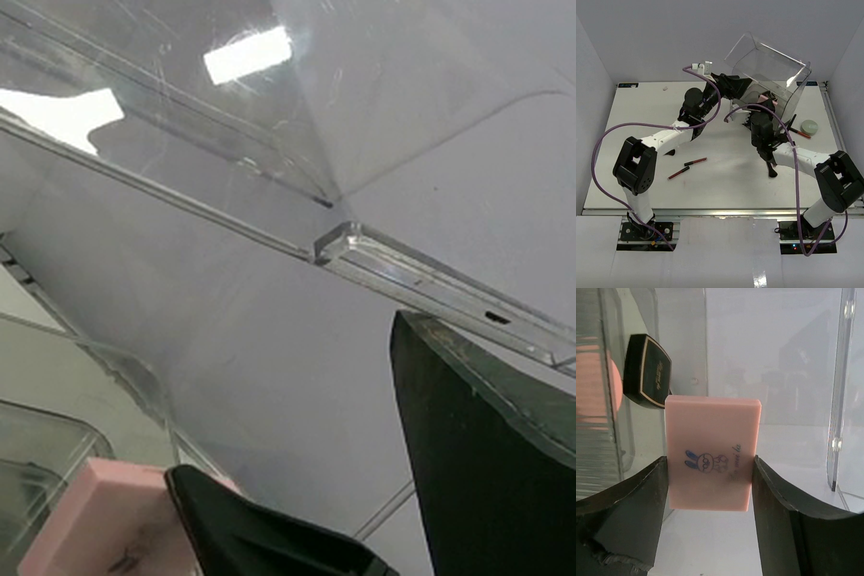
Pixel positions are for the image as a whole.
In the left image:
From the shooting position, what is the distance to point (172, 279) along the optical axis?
29.24 inches

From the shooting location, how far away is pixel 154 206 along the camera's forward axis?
737 mm

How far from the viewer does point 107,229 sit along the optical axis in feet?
2.49

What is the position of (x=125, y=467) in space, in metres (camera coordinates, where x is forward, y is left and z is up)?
(0.267, 0.058, -0.063)

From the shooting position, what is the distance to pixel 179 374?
758 millimetres

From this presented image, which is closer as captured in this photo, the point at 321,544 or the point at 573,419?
the point at 573,419

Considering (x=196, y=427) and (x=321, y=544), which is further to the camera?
(x=196, y=427)

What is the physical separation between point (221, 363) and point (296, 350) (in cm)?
7.9

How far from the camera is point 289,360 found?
0.72 m

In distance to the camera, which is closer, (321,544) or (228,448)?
(321,544)

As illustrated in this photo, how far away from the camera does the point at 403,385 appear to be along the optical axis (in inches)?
5.67

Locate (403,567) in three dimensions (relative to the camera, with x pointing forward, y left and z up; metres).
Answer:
(0.707, -0.103, -0.251)

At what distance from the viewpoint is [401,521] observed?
70.3 centimetres

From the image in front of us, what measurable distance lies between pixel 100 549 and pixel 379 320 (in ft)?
1.44

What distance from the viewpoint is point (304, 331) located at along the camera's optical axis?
70.6 centimetres

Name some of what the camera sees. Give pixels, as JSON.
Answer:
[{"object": "raised clear lid", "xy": [188, 42]}]
